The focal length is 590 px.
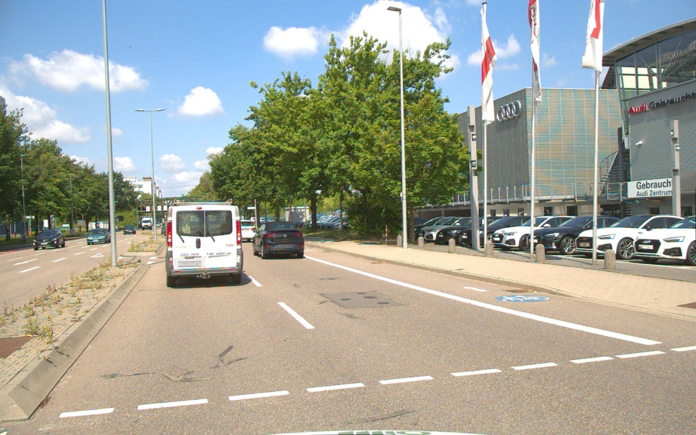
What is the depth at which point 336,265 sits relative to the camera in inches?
804

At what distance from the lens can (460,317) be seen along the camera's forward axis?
9.23 metres

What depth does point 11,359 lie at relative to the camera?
6079mm

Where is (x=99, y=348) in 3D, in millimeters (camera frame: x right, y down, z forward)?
(-3217, 1622, 7414)

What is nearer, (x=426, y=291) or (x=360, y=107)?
(x=426, y=291)

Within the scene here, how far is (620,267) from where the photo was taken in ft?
48.1

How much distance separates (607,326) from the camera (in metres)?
8.00

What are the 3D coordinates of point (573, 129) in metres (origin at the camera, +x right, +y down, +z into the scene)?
(19.74, -7.23, 52.56)

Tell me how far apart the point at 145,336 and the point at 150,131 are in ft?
141

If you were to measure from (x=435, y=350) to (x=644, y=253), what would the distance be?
40.6 ft

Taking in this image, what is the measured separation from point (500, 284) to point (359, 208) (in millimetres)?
25110

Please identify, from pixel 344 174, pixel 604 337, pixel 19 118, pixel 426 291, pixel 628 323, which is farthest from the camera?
pixel 19 118

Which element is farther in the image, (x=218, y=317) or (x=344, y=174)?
(x=344, y=174)

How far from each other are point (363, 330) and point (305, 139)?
85.2ft

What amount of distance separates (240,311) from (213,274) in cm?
380

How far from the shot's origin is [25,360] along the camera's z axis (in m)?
5.96

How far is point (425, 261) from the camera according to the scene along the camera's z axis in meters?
19.3

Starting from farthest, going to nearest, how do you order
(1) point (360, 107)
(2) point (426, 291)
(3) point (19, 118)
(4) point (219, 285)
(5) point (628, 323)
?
(3) point (19, 118), (1) point (360, 107), (4) point (219, 285), (2) point (426, 291), (5) point (628, 323)

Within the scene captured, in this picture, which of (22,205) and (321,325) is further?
(22,205)

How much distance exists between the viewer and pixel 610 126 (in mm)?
53763

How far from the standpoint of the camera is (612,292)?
11.1m

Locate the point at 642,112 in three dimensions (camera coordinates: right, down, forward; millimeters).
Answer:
(18919, -6362, 38370)

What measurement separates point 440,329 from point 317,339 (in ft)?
5.91
